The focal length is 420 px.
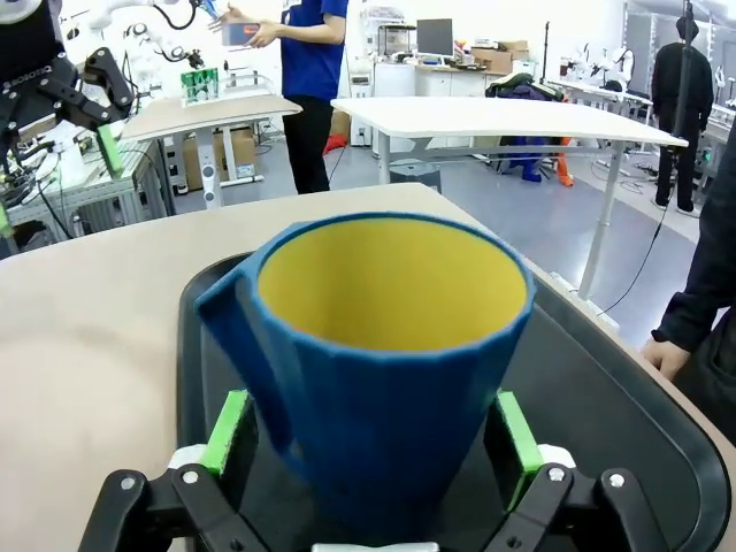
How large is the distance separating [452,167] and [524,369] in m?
3.525

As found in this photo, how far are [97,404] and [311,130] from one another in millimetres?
1574

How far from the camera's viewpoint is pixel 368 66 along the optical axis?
12.918 ft

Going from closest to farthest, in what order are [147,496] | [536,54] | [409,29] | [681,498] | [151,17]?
1. [147,496]
2. [681,498]
3. [151,17]
4. [536,54]
5. [409,29]

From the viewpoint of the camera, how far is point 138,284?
332 mm

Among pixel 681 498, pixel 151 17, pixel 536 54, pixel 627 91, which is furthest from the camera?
pixel 627 91

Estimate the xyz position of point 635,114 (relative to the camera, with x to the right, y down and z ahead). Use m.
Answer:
(3.485, -2.258, 4.311)

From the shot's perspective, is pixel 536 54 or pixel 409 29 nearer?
pixel 536 54

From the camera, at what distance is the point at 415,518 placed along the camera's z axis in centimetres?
15.1

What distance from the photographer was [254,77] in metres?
3.011

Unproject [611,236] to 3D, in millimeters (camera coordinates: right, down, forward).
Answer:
(1604, -335, 2418)

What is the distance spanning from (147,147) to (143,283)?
4.683ft

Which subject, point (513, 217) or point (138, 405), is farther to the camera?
point (513, 217)

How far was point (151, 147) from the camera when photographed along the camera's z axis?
1.515 m

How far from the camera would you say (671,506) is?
0.492 feet

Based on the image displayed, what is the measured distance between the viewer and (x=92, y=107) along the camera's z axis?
22.6 cm

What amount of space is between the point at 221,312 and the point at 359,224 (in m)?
0.056

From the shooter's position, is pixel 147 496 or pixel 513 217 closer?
pixel 147 496

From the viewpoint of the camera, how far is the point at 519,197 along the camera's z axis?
9.632ft

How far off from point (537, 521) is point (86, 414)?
0.253 m

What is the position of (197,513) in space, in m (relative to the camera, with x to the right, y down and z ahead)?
(-0.036, 0.048, 0.073)

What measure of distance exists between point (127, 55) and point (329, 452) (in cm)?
355.7

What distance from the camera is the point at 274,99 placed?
1342 mm
